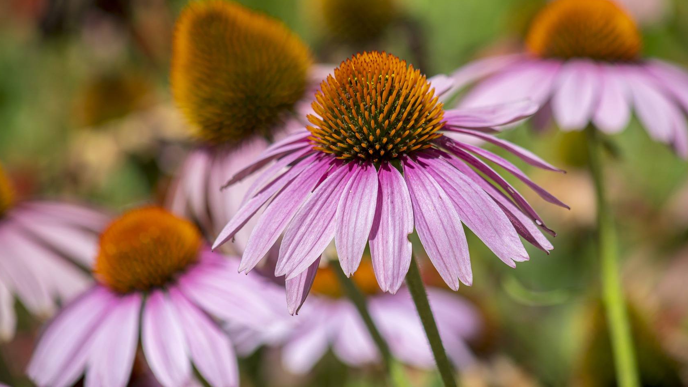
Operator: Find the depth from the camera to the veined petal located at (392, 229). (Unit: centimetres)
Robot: 27.4 centimetres, roughly.
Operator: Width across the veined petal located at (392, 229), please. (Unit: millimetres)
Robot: About 10 millimetres.
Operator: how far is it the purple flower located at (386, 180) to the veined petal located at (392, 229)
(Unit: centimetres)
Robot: Roughly 1.8 centimetres in a straight line.
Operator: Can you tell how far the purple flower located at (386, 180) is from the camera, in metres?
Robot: About 0.288 metres from the camera.
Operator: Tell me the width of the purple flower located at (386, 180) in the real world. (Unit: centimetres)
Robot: Something like 8.1 centimetres.
